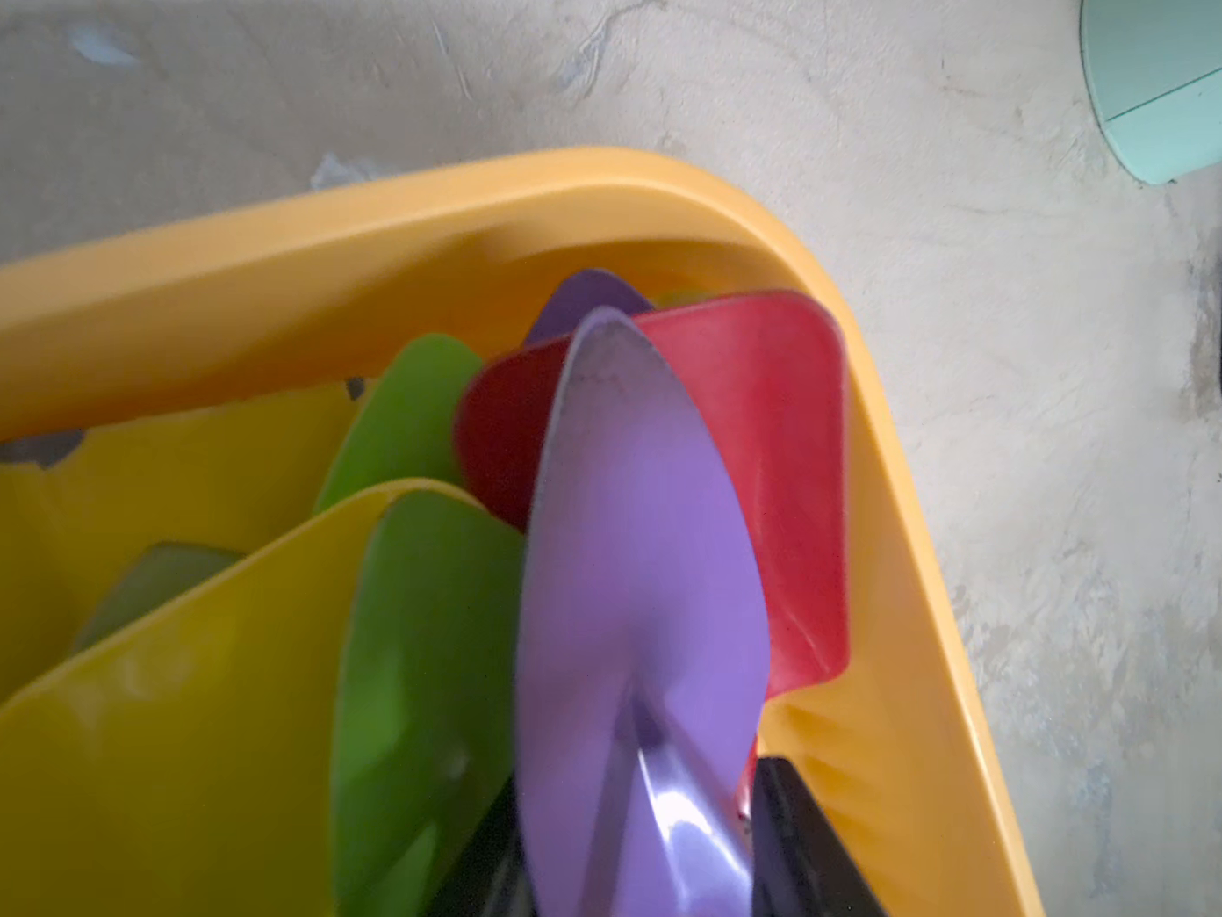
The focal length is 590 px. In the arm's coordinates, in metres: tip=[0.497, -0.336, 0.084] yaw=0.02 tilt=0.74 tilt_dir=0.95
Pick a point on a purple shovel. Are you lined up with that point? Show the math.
Purple shovel: pixel (624, 877)
Going straight down, the gripper lands at: (550, 698)
Gap right in the picture ≈ -0.014 m (measured in the arm's xy plane; from this camera angle, the point appears right of the landing spot)
Gap up in the picture ≈ -0.002 m
Picture right, in the arm's axes = (cos(yaw), sin(yaw)) = (cos(0.02), sin(0.02)) = (1.000, 0.020)
Picture up, in the arm's axes = (-sin(yaw), cos(yaw)) = (-0.020, 1.000)
Move = gap right × picture right + gap up × picture up = -0.014 × (1.000, 0.020) + (-0.002) × (-0.020, 1.000) = (-0.014, -0.002) m
Target = tip + move = (0.497, -0.336) + (-0.014, -0.002) = (0.483, -0.338) m
Distance to move = √((-0.014)² + (-0.002)²) = 0.014 m
Lined up (within 0.02 m)? 0.014 < 0.02, so yes
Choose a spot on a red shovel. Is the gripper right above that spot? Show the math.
Red shovel: pixel (752, 350)
Going straight down, the gripper lands at: (550, 698)
Gap right in the picture ≈ 0.010 m
Gap up in the picture ≈ 0.066 m
Picture right, in the arm's axes = (cos(yaw), sin(yaw)) = (cos(0.02), sin(0.02)) = (1.000, 0.020)
Picture up, in the arm's axes = (-sin(yaw), cos(yaw)) = (-0.020, 1.000)
Move = gap right × picture right + gap up × picture up = 0.010 × (1.000, 0.020) + 0.066 × (-0.020, 1.000) = (0.009, 0.066) m
Target = tip + move = (0.497, -0.336) + (0.009, 0.066) = (0.506, -0.270) m
Distance to move = √(0.009² + 0.066²) = 0.067 m
Lined up (within 0.02 m)? 0.067 ≥ 0.02, so no
